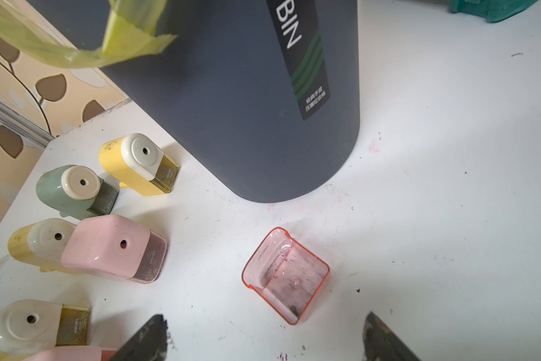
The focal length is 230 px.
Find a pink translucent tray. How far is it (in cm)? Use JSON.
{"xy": [284, 273], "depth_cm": 21.7}
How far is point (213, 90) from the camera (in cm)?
13.9
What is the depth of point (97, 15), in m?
0.10
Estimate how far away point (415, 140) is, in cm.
22.8
